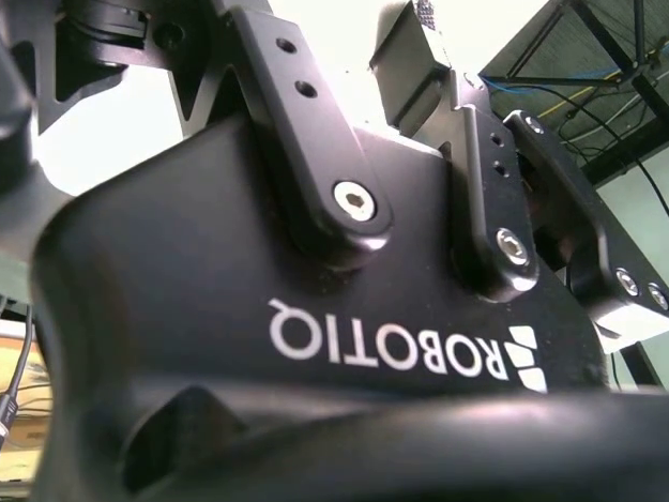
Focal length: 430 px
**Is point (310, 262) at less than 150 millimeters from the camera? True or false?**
True.

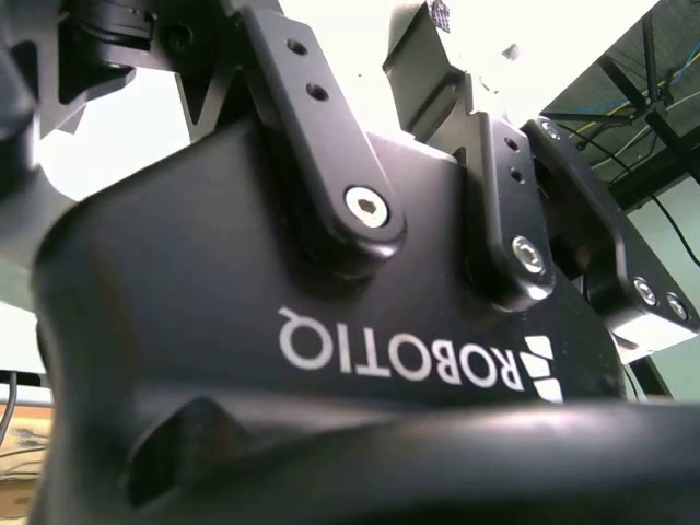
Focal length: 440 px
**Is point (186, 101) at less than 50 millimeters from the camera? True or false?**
False.

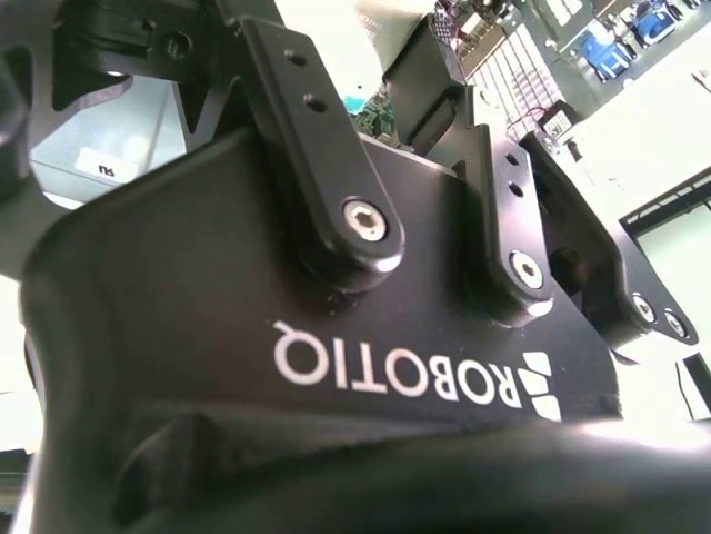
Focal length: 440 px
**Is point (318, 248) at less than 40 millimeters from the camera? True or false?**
False.

